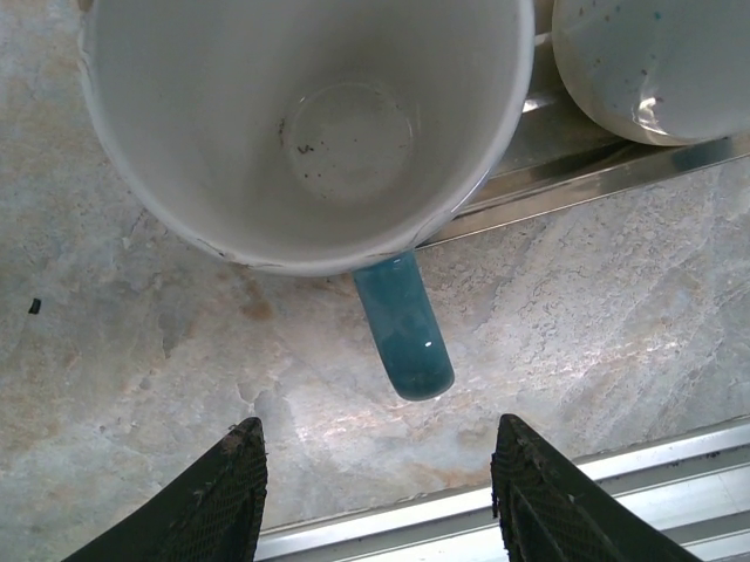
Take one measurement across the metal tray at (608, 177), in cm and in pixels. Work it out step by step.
Real size ≈ 6.4 cm
Edge pixels: (543, 39), (589, 199)
Apparent size = √((589 − 543)² + (199 − 39)²) = 166 px
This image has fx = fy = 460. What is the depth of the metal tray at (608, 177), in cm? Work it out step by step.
Distance from the camera = focal length × real size ÷ apparent size = 460 × 6.4 ÷ 166 = 17.7 cm
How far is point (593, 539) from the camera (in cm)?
5.4
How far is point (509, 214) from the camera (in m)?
0.182
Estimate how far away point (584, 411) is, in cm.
19.1
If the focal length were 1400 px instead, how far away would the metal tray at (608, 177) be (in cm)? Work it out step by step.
Distance from the camera = focal length × real size ÷ apparent size = 1400 × 6.4 ÷ 166 = 54.0 cm
